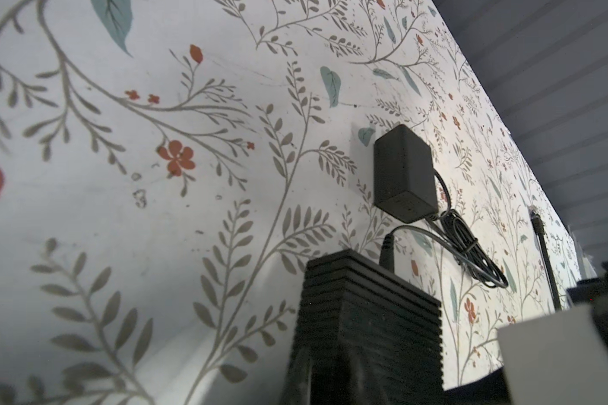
<question>If the end effector travels 6.1 centimetres straight along where it's pointed, does it stop short of the black power adapter near x=403, y=172?
A. No
B. Yes</question>
<answer>B. Yes</answer>
<question>which way in the cam pic up or down so the jaws face the black power adapter near x=403, y=172
A. up
B. down</question>
<answer>A. up</answer>
<question>Is the black power adapter near x=403, y=172 on the left or right of the gripper as seen in the photo?
A. right
B. left</question>
<answer>A. right</answer>
